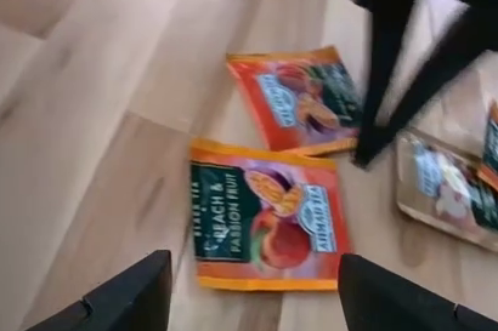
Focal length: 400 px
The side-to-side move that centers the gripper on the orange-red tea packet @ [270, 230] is 0.7 cm right.
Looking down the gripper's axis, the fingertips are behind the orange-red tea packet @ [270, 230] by 5.4 cm.
